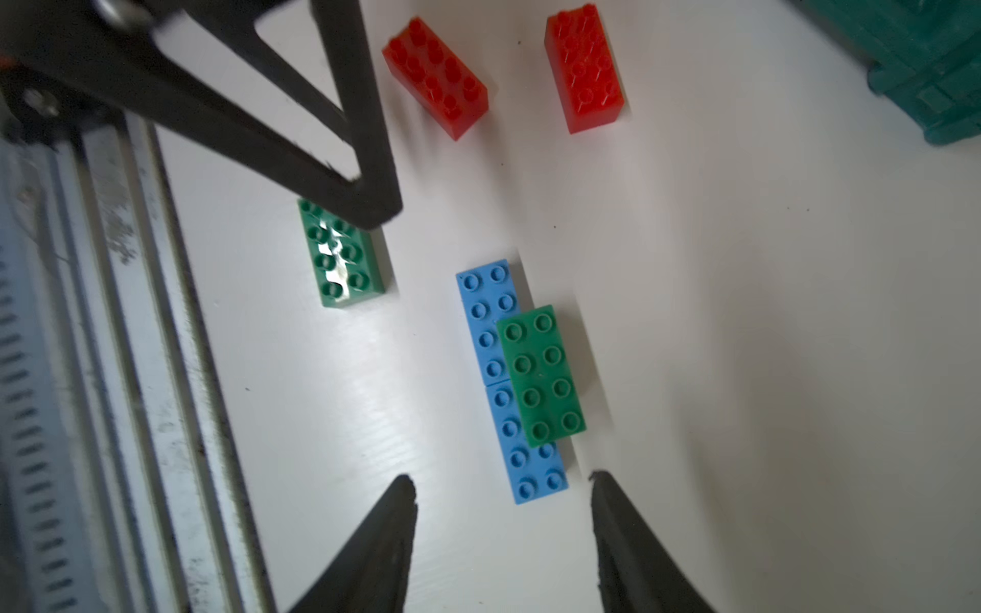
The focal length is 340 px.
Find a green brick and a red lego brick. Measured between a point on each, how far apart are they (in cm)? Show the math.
Green brick: at (529, 335), depth ≈ 18.5 cm
Red lego brick: at (427, 69), depth ≈ 19.4 cm
Gap in the image plane ≈ 15.1 cm
Depth gap = 19.4 - 18.5 = 0.9 cm
Straight-line distance = sqrt(gap in the image plane^2 + depth gap^2) = sqrt(15.1^2 + 0.9^2) = 15.1 cm
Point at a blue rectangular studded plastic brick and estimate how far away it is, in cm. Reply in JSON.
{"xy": [536, 471], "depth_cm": 19.1}
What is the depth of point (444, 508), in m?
0.208
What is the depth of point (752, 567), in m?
0.212
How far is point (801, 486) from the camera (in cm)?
21.5
